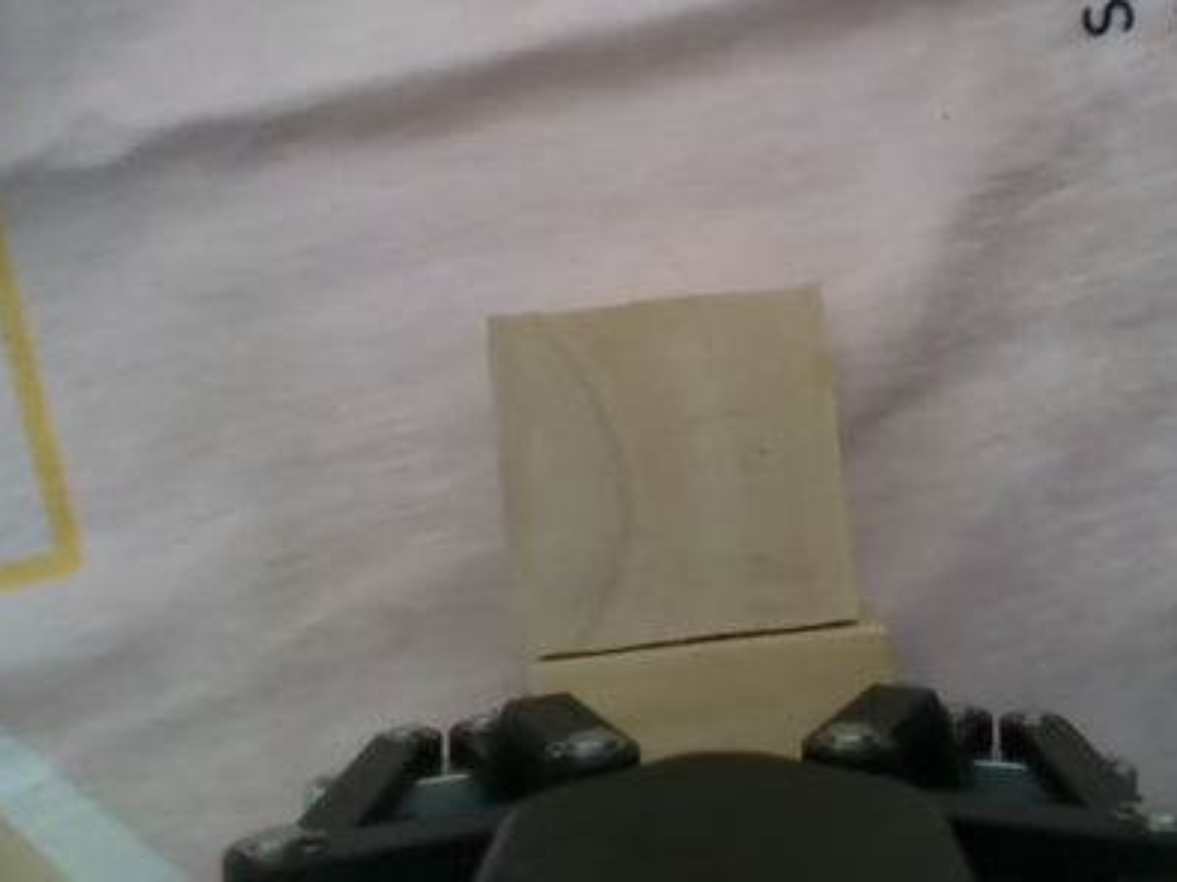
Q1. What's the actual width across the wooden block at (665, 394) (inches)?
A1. 2.3

